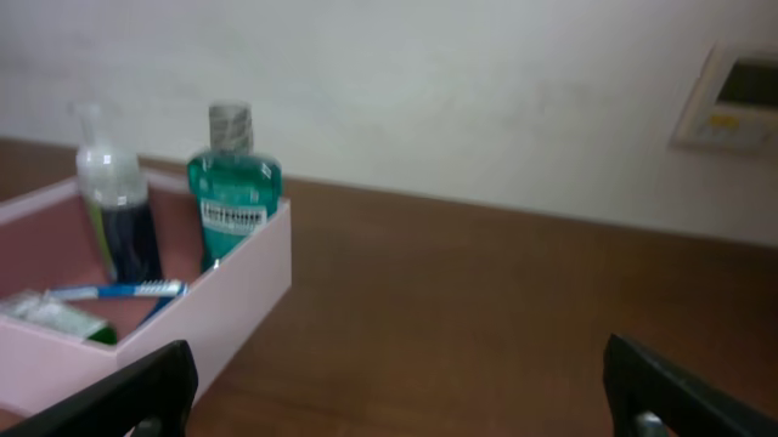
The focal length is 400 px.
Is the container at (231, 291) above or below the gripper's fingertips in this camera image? above
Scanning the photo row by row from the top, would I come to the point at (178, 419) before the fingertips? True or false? false
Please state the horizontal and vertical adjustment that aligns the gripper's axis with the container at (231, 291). left 11.3 centimetres, down 9.8 centimetres
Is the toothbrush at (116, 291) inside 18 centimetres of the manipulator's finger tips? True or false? false
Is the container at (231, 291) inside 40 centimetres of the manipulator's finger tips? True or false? true
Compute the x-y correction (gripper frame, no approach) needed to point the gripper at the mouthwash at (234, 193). left 12.5 centimetres, down 4.5 centimetres
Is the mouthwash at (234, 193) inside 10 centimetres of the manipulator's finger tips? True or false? false
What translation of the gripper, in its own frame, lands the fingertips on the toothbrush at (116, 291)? left 23.8 centimetres, down 13.1 centimetres, forward 21.1 centimetres
